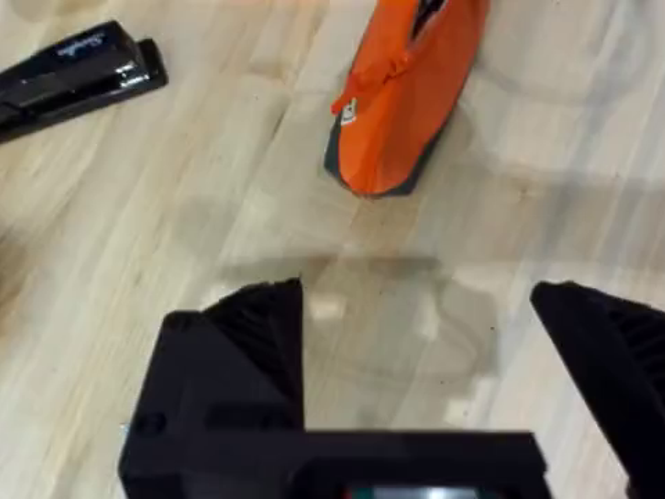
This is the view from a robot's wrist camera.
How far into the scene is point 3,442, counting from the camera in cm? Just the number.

39.3

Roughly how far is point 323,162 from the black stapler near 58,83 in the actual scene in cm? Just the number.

22.0

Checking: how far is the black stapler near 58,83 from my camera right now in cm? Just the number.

38.9

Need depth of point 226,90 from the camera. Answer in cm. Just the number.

43.3

